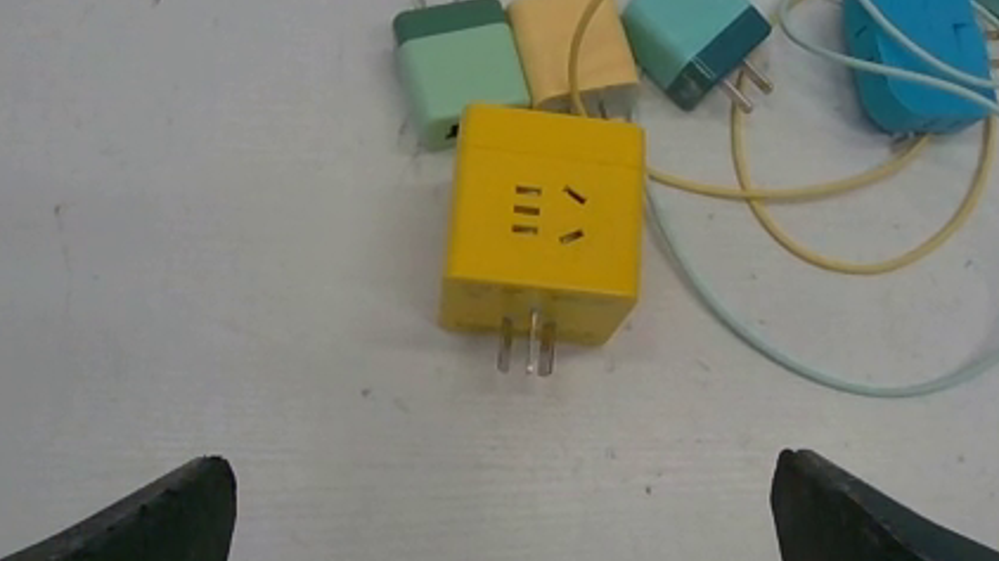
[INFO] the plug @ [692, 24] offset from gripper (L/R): 5.9 cm to the right
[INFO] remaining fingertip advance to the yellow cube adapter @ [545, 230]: 12.1 cm
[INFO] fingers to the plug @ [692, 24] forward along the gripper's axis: 22.5 cm
